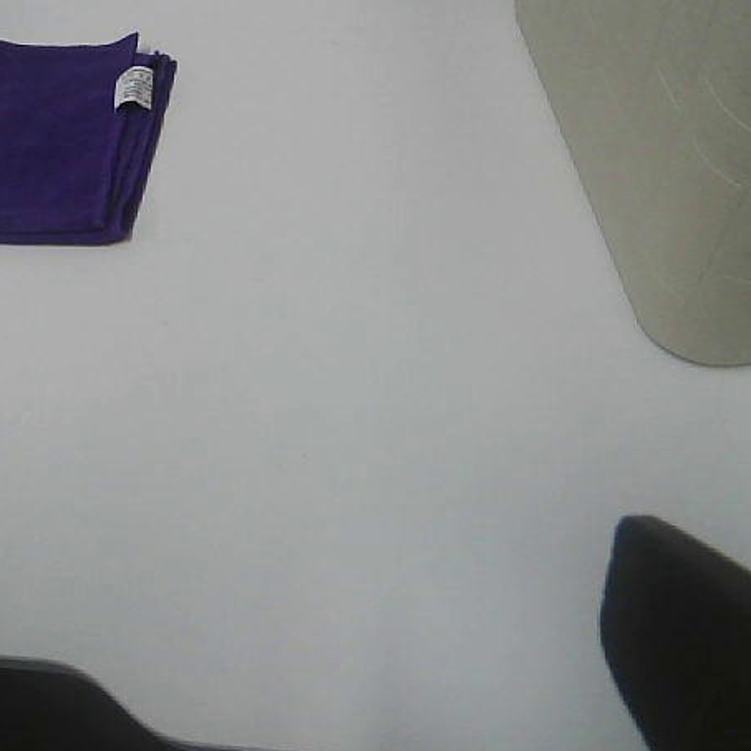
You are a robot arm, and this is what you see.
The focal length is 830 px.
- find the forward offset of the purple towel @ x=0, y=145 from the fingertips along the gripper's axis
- 40.2 cm
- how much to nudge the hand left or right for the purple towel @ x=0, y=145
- 15.8 cm to the left
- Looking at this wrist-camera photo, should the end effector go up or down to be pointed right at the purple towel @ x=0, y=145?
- Up
